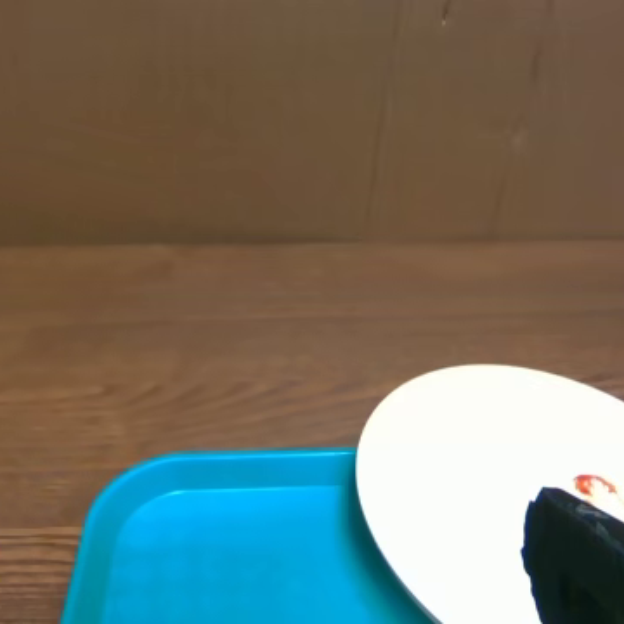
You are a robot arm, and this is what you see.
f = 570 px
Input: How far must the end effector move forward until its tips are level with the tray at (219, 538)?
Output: 13.5 cm
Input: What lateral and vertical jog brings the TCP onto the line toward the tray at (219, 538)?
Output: left 1.7 cm / down 15.5 cm
